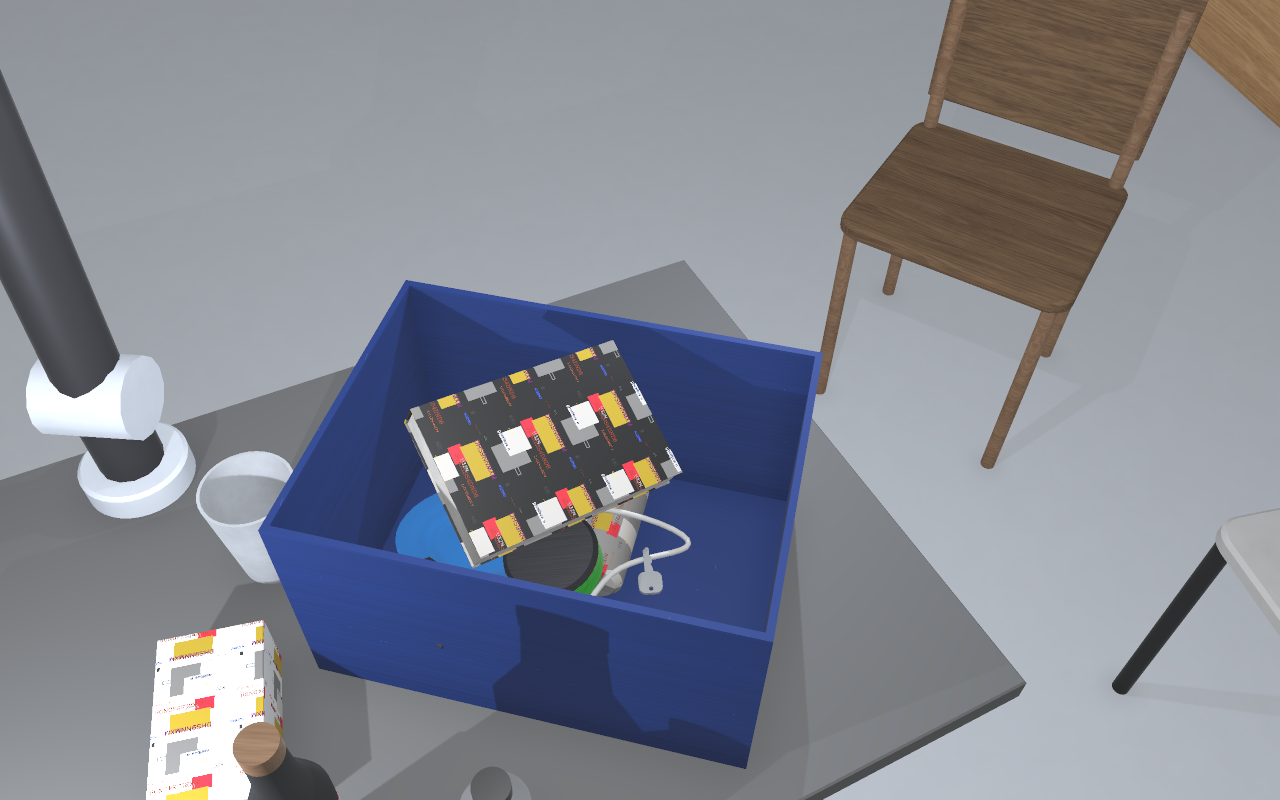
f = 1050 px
What's the distance from my viewpoint to the book located at column 540, row 450? I need it in centimeters. -> 87.4 centimeters
In terms of distance from the camera, does the point at column 271, row 333 exceed the cup located at column 243, row 502? -> yep
The point at column 126, row 208 is it farther from camera than the key located at column 649, row 577? -> yep
